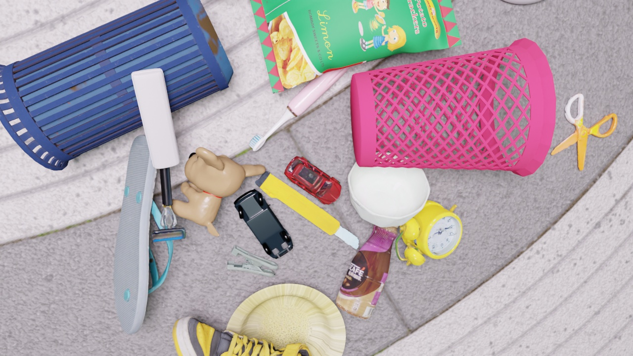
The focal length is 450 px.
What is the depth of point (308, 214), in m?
0.678
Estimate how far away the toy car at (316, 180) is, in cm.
67.2
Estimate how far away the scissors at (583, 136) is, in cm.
73.1
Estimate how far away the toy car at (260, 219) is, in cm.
67.2
